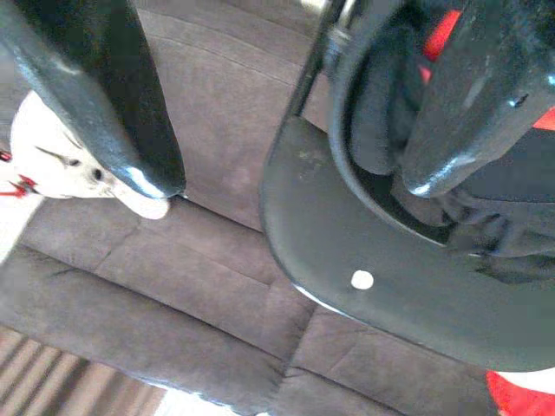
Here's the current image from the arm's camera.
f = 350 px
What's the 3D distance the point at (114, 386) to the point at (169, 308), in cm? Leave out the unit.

33.5

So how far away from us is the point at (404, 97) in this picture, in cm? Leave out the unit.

22.4

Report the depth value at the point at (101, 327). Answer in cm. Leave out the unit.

99.3

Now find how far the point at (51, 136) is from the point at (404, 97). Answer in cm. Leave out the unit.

68.5

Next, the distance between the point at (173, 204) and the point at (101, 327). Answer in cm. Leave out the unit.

40.3

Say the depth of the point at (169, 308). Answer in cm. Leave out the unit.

101.7

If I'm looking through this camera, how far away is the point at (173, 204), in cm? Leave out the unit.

101.1

